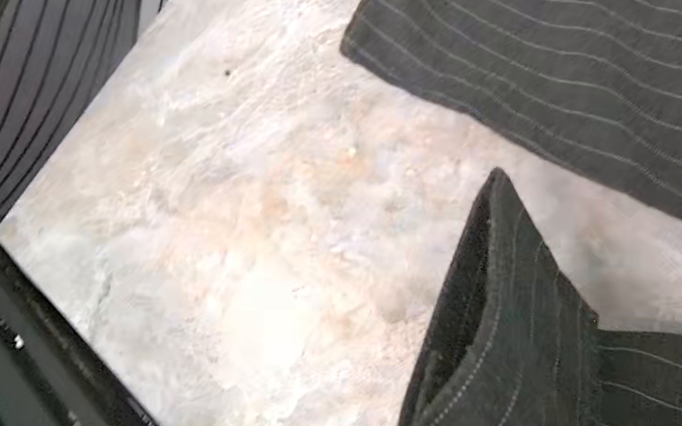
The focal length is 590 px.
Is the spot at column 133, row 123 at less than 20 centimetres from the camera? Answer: Nope.
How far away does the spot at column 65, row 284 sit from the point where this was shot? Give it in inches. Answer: About 13.3 inches.
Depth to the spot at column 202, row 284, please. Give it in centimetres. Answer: About 29.1 centimetres.
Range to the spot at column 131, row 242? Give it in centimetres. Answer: About 32.8 centimetres.
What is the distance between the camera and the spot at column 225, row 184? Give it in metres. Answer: About 0.312 metres.
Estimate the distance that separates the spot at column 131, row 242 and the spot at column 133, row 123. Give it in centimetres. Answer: About 7.5 centimetres.
